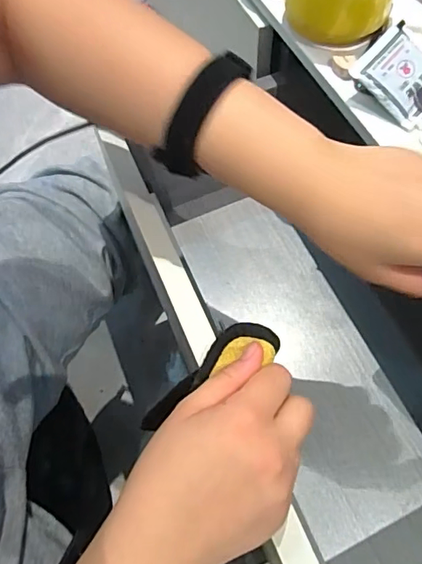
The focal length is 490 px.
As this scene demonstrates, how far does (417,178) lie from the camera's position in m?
0.263

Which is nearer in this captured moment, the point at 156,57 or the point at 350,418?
the point at 156,57

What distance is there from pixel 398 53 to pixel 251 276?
274 millimetres

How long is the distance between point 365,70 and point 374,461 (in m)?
0.345

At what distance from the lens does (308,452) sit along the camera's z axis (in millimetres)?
476

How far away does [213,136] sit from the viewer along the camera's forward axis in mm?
269

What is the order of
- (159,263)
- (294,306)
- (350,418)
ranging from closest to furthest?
(159,263)
(350,418)
(294,306)

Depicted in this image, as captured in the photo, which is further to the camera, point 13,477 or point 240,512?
point 13,477

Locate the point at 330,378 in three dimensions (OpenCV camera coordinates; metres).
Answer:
(0.120, 0.094, 0.501)

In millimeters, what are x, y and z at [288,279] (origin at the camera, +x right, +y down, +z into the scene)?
(87, -5, 549)

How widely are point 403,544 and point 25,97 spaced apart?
1007 millimetres

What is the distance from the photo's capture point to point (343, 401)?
492 mm

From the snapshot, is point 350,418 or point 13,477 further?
point 350,418

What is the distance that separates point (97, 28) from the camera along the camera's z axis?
0.263 m

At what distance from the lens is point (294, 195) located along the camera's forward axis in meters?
0.274

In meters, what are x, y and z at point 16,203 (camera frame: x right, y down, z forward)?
(-0.209, -0.086, 0.534)

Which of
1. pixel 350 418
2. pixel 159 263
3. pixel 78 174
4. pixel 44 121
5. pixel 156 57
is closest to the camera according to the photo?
pixel 156 57

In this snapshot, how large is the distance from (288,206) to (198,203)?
1.093ft

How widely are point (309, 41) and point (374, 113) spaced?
97 mm

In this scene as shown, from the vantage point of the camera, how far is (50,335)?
0.534 m

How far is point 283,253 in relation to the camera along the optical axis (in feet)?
1.844

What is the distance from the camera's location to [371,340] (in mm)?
523

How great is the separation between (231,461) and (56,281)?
344 mm
